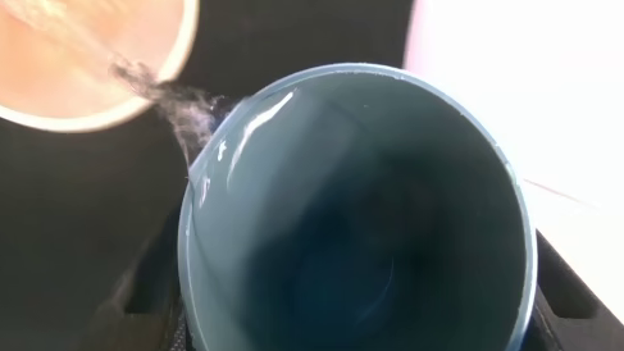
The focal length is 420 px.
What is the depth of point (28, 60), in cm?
16.1
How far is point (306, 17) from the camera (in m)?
0.32
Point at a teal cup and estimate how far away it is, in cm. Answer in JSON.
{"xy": [351, 165], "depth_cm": 11.6}
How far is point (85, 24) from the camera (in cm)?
16.7
